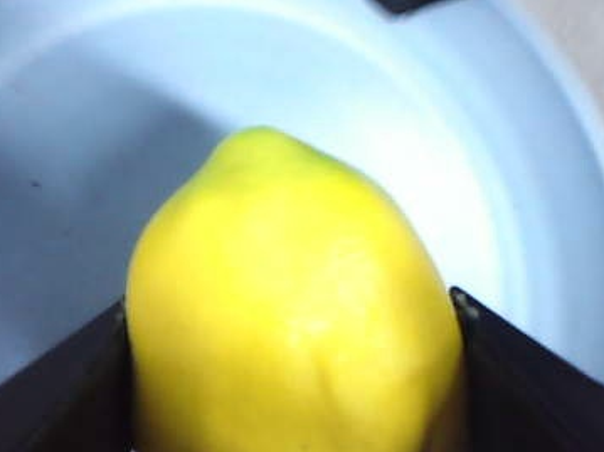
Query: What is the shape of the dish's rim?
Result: Curved, like a circle
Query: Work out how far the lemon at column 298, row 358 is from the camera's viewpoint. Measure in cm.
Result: 9.9
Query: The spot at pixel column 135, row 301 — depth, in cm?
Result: 11.6
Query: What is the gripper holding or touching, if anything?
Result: The gripper appears to be holding a yellow lemon between its dark fingers.
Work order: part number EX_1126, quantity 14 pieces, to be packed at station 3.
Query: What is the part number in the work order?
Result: The part number is EX_1126.
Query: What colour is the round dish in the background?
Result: The dish is light blue.
